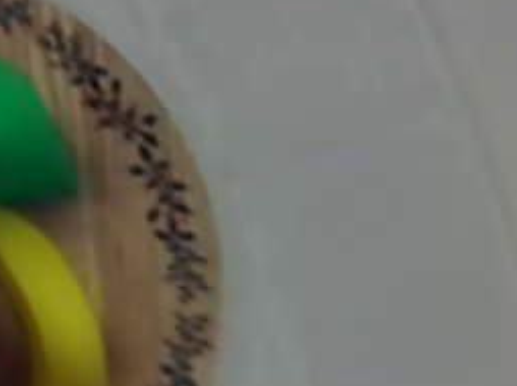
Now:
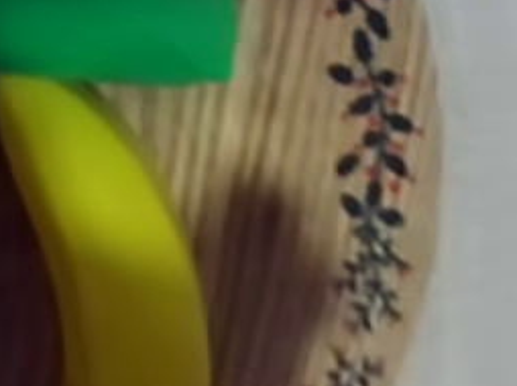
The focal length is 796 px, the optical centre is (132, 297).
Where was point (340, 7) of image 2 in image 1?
[127, 136]
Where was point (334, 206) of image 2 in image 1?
[151, 237]
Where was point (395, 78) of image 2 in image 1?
[168, 163]
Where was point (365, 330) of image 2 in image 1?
[190, 299]
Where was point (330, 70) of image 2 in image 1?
[129, 169]
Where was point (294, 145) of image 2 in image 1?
[121, 212]
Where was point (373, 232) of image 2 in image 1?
[178, 246]
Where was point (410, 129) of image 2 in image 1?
[184, 187]
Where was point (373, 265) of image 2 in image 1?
[183, 263]
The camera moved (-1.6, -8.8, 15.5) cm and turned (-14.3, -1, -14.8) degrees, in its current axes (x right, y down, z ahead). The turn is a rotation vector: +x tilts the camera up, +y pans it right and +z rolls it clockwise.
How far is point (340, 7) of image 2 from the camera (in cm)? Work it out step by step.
Same point in image 1: (127, 136)
Lens distortion: too large to triangulate
Depth by eye ≈ 17.8 cm
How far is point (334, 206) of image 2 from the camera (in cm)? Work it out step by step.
Same point in image 1: (151, 237)
Lens distortion: too large to triangulate
Depth by eye ≈ 18.9 cm
